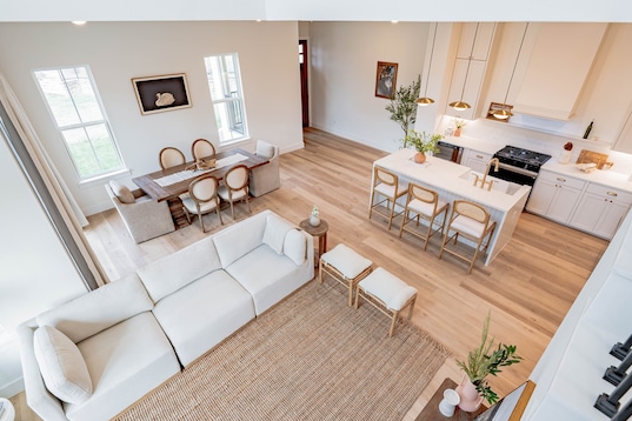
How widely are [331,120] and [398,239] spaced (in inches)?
198

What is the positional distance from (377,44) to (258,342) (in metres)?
6.45

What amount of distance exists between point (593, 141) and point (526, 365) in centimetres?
357

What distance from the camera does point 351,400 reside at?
8.66 feet

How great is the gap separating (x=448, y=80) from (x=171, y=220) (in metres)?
5.15

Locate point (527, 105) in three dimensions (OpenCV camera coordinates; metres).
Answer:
(3.22, -1.60, 4.65)

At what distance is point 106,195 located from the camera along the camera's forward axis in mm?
5252

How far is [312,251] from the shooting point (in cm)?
354

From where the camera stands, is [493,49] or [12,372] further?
[493,49]

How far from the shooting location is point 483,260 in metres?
4.13

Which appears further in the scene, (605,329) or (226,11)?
(226,11)

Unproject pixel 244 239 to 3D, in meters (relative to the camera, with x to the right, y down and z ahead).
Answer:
(-0.80, 0.32, 3.53)

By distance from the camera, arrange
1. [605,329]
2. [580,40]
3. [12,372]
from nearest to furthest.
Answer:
1. [605,329]
2. [12,372]
3. [580,40]

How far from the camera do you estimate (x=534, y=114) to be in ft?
15.0

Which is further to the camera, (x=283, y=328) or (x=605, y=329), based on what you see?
(x=283, y=328)

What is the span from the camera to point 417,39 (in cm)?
614

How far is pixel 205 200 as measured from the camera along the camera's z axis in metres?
4.65

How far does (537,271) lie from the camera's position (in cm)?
394

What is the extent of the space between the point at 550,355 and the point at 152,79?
19.3ft

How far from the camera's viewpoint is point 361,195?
5.70 metres

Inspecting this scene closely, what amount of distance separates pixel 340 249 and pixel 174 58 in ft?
13.8

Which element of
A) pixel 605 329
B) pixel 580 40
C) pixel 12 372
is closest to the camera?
pixel 605 329

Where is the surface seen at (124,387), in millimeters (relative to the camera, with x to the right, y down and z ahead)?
(-1507, 1394, 2493)
